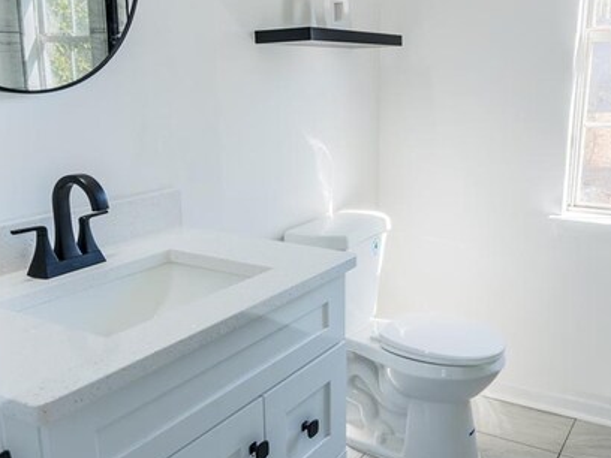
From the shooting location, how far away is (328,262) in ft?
4.66

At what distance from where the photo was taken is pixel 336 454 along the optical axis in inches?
61.7

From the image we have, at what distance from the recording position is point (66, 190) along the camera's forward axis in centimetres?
142

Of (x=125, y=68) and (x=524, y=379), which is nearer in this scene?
(x=125, y=68)

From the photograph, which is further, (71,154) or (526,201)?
(526,201)

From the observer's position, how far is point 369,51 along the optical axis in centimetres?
257

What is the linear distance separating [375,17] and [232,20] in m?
0.88

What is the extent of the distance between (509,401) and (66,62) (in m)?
2.12

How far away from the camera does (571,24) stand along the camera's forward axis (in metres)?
2.18

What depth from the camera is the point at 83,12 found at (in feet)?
4.98

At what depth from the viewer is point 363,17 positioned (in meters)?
2.49

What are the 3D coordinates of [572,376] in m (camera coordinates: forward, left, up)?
(2.44, -1.08, -0.60)

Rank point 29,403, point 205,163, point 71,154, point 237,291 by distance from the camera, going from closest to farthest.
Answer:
1. point 29,403
2. point 237,291
3. point 71,154
4. point 205,163

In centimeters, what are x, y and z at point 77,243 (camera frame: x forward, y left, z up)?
(146, 51, -3)

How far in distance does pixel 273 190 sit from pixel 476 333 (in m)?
0.85

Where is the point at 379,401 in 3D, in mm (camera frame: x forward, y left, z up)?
(2272, -273, -634)

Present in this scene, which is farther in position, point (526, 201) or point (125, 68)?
point (526, 201)

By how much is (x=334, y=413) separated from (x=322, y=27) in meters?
1.20

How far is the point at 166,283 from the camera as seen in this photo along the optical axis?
1.56m

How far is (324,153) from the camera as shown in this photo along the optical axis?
7.77ft

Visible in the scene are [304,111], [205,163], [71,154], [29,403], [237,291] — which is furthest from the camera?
[304,111]

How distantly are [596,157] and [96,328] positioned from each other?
6.12ft

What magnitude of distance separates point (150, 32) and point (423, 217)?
1.42m
